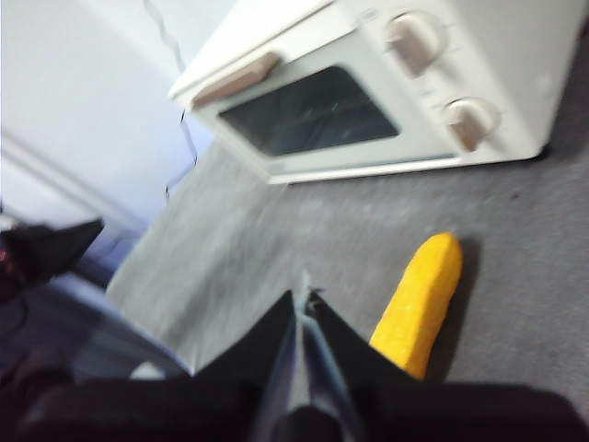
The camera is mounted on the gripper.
Q: What is the full left/right, up/down, forward/back move of the jaws toward the corn? In metres, please. Answer in a sentence.
A: The arm brings its fingertips to the corn by translating the gripper 0.083 m right, 0.090 m down and 0.137 m forward.
Q: How close are the fingertips to the oven, distance-wise? In metres, please. Answer in a sentence.
A: The straight-line distance between the gripper tips and the oven is 0.235 m.
